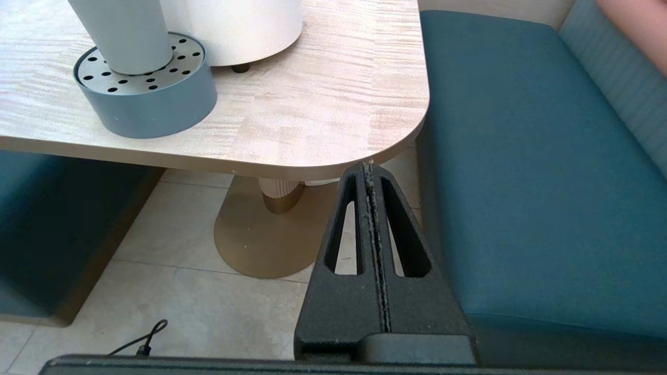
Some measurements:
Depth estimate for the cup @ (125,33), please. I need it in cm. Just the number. 28.5
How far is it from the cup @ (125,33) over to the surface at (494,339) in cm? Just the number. 67.3
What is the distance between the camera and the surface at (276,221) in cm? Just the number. 109.9
